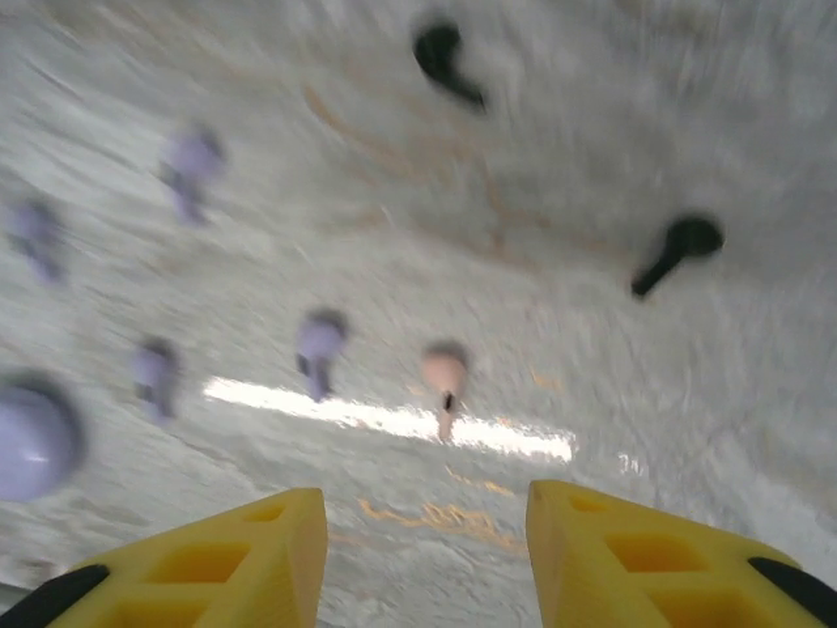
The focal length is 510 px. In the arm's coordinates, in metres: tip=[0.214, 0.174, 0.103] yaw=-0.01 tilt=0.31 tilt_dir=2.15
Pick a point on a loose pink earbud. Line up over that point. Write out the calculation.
Loose pink earbud: pixel (446, 373)
Going straight down, the gripper lands at: (469, 360)
Offset right in the picture ≈ -0.008 m
Offset up in the picture ≈ -0.005 m
Picture right, in the arm's axes = (cos(yaw), sin(yaw)) = (cos(-0.01), sin(-0.01)) = (1.000, -0.010)
Picture up, in the arm's axes = (-sin(yaw), cos(yaw)) = (0.010, 1.000)
Move = offset right × picture right + offset up × picture up = -0.008 × (1.000, -0.010) + (-0.005) × (0.010, 1.000) = (-0.008, -0.005) m
Target = tip + move = (0.214, 0.174) + (-0.008, -0.005) = (0.206, 0.169) m
Distance to move = √((-0.008)² + (-0.005)²) = 0.009 m
Lined up already (within 0.02 m)? 0.009 < 0.02, so yes
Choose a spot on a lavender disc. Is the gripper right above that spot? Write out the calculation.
Lavender disc: pixel (33, 438)
Going straight down, the gripper lands at: (469, 360)
Offset right in the picture ≈ -0.185 m
Offset up in the picture ≈ -0.036 m
Picture right, in the arm's axes = (cos(yaw), sin(yaw)) = (cos(-0.01), sin(-0.01)) = (1.000, -0.010)
Picture up, in the arm's axes = (-sin(yaw), cos(yaw)) = (0.010, 1.000)
Move = offset right × picture right + offset up × picture up = -0.185 × (1.000, -0.010) + (-0.036) × (0.010, 1.000) = (-0.185, -0.034) m
Target = tip + move = (0.214, 0.174) + (-0.185, -0.034) = (0.029, 0.140) m
Distance to move = √((-0.185)² + (-0.034)²) = 0.188 m
Lined up (within 0.02 m)? 0.188 ≥ 0.02, so no
